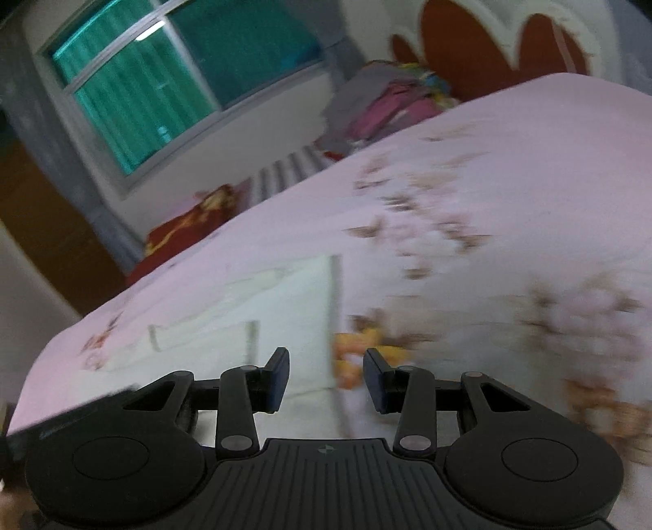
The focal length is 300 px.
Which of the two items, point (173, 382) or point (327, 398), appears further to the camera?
point (327, 398)

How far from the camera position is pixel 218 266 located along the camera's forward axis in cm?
42.8

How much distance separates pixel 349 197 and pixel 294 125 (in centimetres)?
146.2

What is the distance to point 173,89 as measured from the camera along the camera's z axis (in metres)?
1.36

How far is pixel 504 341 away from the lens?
180 mm

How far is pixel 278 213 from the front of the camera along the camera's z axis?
0.46 metres

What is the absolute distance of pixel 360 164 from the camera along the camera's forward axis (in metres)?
0.46

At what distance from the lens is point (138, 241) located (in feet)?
5.63

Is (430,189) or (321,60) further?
(321,60)

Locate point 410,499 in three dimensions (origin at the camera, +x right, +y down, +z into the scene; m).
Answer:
(0.014, 0.037, 0.040)

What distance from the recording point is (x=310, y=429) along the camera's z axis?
0.18m

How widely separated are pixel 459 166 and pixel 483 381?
13.51 inches

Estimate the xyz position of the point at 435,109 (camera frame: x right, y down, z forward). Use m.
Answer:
(0.439, -0.696, 1.017)

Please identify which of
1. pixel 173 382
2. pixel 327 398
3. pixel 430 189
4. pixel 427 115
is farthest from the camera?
pixel 427 115

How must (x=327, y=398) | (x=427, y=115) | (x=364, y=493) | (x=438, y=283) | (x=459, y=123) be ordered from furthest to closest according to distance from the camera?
(x=427, y=115)
(x=459, y=123)
(x=438, y=283)
(x=327, y=398)
(x=364, y=493)

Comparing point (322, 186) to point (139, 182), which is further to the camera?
point (139, 182)

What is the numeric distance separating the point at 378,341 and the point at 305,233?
0.20m

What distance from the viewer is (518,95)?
411mm

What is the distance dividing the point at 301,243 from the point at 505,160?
282 mm

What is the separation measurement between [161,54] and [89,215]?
3.610 feet

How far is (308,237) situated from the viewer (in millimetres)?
375

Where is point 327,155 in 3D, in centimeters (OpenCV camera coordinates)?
(0.0, -59.2, 133.2)

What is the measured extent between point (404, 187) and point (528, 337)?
0.26 meters
